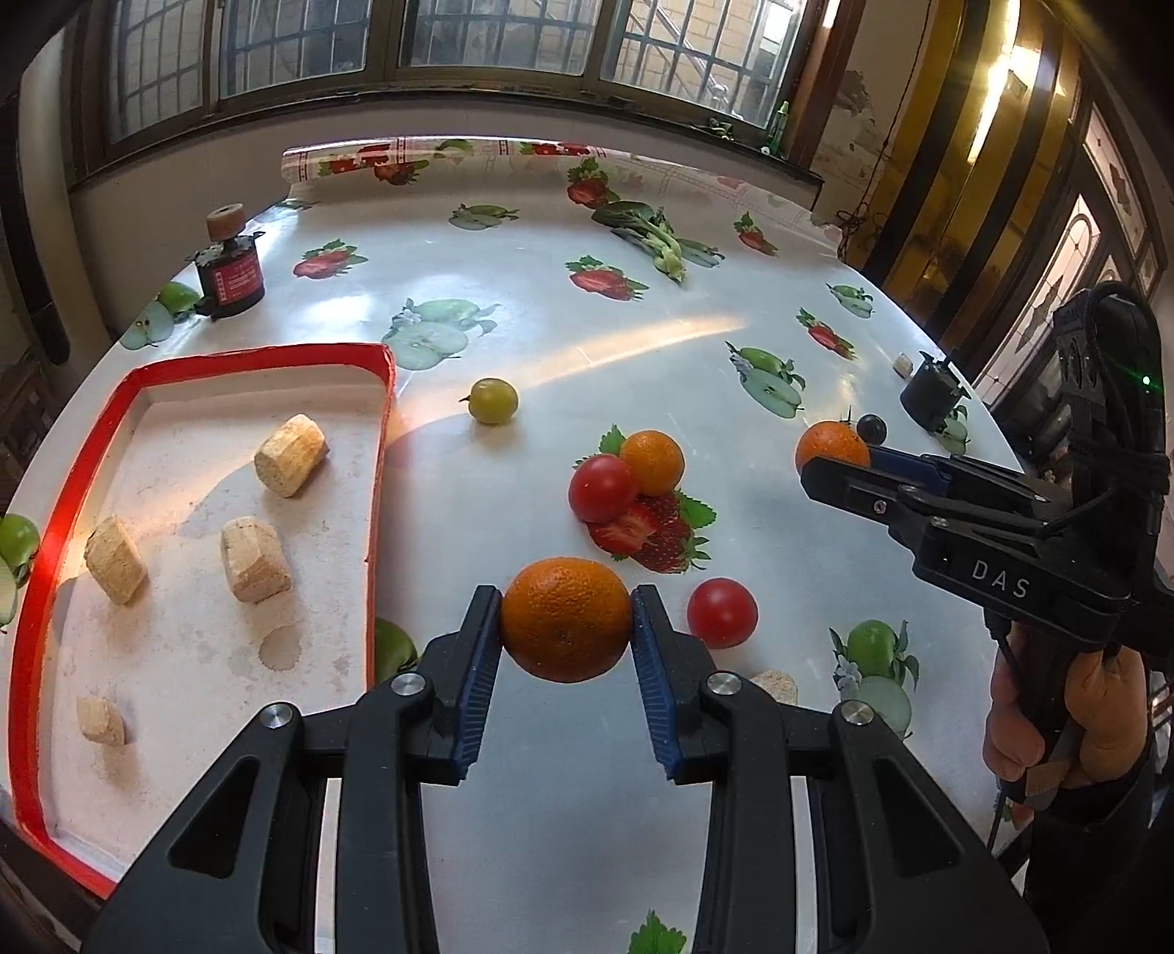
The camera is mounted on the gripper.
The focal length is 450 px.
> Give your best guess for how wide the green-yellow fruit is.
I'd estimate 0.029 m.
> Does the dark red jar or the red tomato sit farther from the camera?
Looks like the dark red jar.
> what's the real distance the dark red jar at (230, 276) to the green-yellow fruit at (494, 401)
roughly 0.264 m
